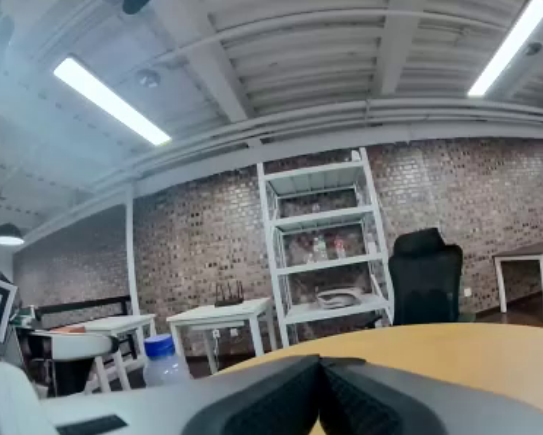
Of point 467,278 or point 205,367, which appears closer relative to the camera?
point 467,278

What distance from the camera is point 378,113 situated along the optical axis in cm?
205.3

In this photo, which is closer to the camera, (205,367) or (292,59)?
(292,59)

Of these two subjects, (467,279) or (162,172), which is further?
(162,172)

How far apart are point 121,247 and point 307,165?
2.797 metres

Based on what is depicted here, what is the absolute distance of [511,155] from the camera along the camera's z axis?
1.883m

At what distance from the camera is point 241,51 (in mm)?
1747

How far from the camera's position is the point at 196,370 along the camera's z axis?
2.144 metres

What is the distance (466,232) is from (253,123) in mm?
2590

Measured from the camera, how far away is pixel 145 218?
2960 mm

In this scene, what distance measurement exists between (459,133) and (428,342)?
286.7 centimetres

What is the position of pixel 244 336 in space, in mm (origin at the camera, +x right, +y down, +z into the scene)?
(-334, 1282, 2243)

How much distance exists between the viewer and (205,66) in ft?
5.001

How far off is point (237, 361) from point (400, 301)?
1.924m

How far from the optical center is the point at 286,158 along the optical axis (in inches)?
101.92

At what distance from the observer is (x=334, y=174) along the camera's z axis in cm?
191.5

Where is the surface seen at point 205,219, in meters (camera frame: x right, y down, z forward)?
(-0.794, 0.018, 2.681)
